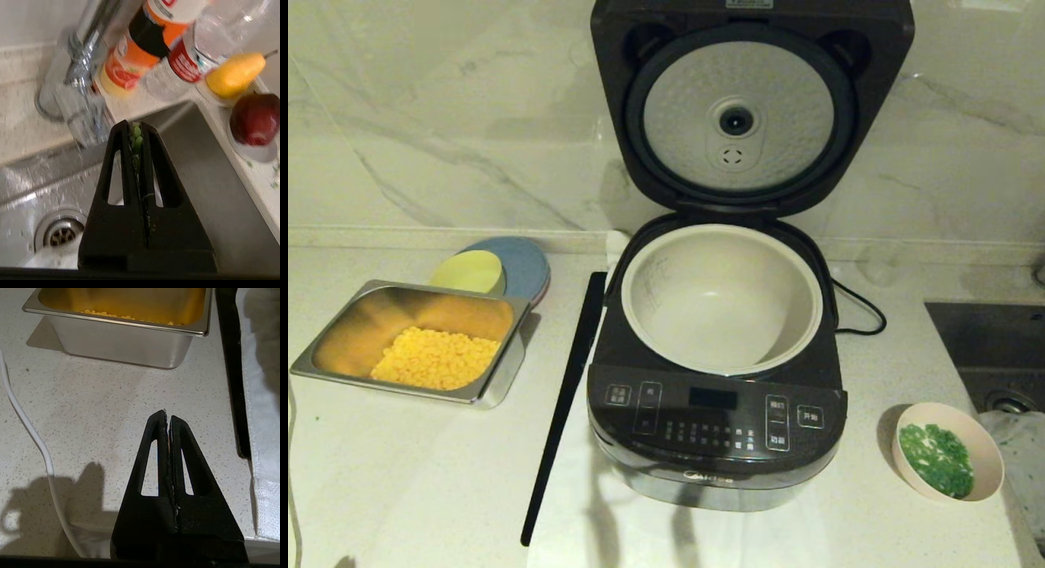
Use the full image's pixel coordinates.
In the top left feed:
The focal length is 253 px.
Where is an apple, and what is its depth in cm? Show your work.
Pixel: (255, 118)
Edge pixels: (255, 146), (257, 93)
Size in the image = √((257 − 255)² + (146 − 93)²) = 53 px
Real size ≈ 8.5 cm
Depth = focal length × real size ÷ size in the image = 253 × 8.5 ÷ 53 = 40.6 cm
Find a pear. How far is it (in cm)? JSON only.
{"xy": [234, 74], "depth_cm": 40.8}
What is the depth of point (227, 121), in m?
0.439
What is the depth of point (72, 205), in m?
0.463
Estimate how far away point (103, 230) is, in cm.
7.6
